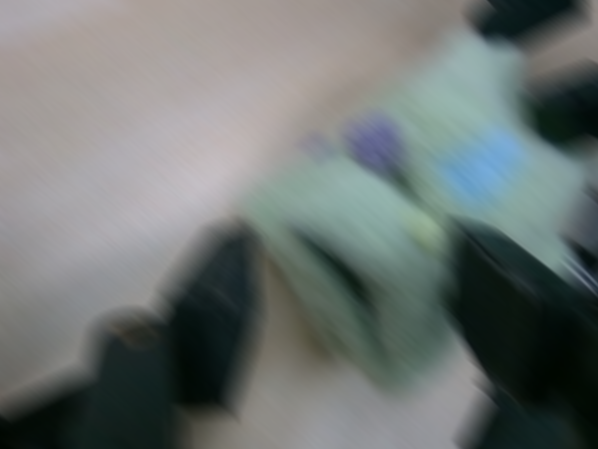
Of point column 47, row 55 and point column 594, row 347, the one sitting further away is point column 47, row 55.
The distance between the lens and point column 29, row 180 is 0.116 m.
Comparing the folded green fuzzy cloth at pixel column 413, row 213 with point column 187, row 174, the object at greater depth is point column 187, row 174.
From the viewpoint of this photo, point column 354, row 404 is 0.125 m away.
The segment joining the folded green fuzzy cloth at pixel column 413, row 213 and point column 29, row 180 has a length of 0.107 m.
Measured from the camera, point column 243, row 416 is 0.113 m away.
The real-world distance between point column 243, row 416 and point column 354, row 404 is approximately 0.034 m.
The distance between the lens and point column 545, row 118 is 0.119 m.
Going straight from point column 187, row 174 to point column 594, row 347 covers 0.114 m.
